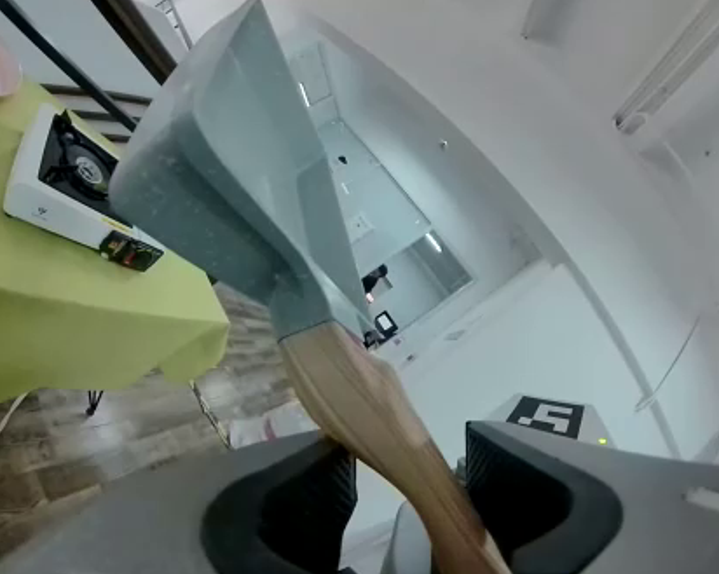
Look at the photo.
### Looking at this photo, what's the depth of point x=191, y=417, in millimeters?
1286 mm

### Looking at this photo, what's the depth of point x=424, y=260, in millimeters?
6725 mm

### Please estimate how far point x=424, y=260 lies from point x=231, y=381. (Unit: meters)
5.736 m

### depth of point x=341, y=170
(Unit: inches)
156.2 in

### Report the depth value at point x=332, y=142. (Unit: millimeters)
4110 mm

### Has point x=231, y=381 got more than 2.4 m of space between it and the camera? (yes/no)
no

